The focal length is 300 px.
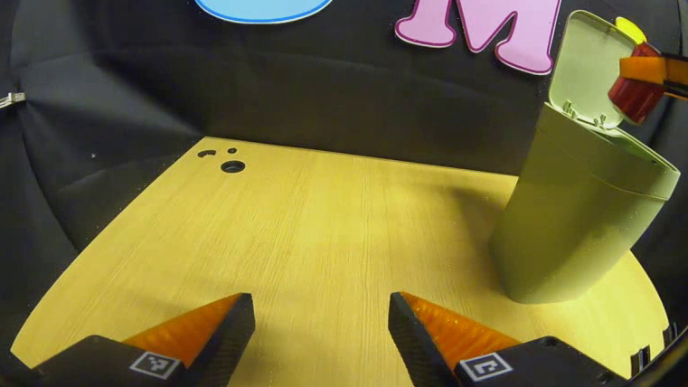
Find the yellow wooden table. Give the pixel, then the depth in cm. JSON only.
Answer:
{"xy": [316, 235], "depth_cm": 46.3}

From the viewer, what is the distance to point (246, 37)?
467 millimetres

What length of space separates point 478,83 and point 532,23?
0.20 metres

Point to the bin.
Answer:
[575, 212]

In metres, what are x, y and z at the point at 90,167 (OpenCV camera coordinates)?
(-0.655, -0.063, 0.539)

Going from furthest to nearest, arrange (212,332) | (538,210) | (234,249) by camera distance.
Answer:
(234,249) → (538,210) → (212,332)

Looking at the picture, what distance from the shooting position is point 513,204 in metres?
0.43

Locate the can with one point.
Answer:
(636, 98)

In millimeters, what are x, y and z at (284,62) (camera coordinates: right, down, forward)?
(-115, -294, 512)

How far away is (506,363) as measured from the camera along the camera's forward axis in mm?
71

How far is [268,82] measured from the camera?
0.55 metres

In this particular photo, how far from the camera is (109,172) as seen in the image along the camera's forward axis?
58.6cm

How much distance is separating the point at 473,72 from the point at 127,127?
0.82 metres

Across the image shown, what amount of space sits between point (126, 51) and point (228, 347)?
72.8 centimetres

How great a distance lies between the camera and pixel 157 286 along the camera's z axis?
31.4 cm

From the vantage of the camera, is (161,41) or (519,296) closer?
(519,296)

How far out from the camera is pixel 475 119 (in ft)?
1.90

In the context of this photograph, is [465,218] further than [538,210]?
Yes

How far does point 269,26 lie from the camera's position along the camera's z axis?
0.45 meters

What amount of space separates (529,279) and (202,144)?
2.568ft
